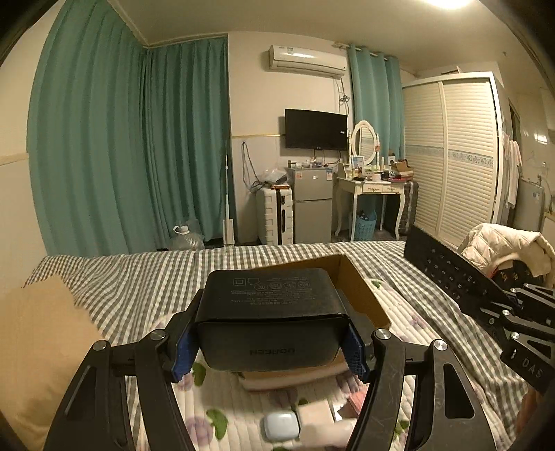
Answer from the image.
Which of these two is further from the camera: point (181, 299), point (312, 91)? point (312, 91)
At what distance from the camera does point (345, 129) appear? roughly 2.06m
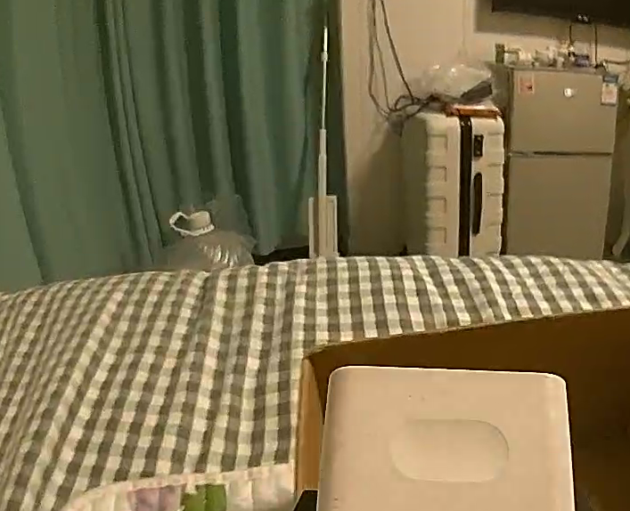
Which of these two is further from the camera: point (10, 353), point (540, 100)? point (540, 100)
At what distance from the camera does point (251, 190) appear? roughly 2.19m
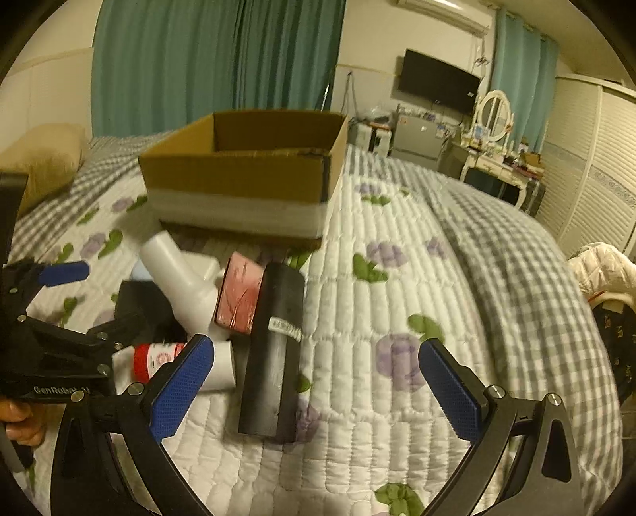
Which of these two is further from the camera: point (343, 88), point (346, 278)? point (343, 88)
At what distance from the camera does point (335, 101) appear? roughly 1.79m
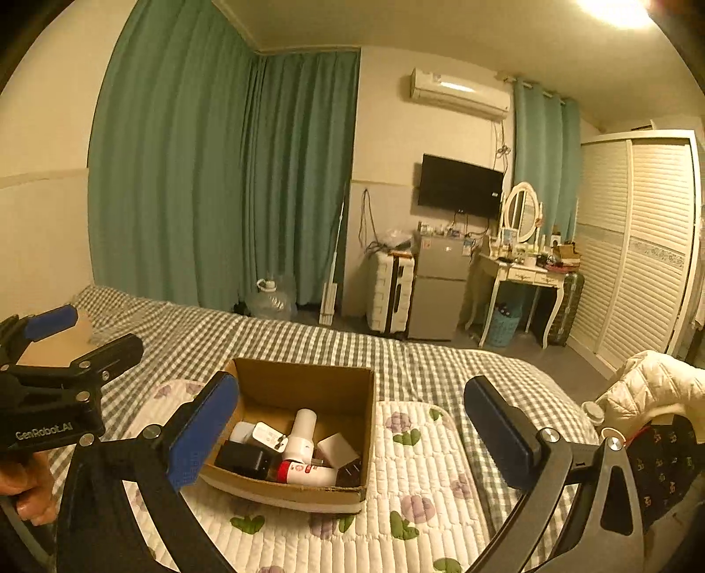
Which of these two is further from the camera: point (415, 76), point (444, 141)? point (444, 141)
At what distance from the camera does point (468, 373) appear? roughly 0.54m
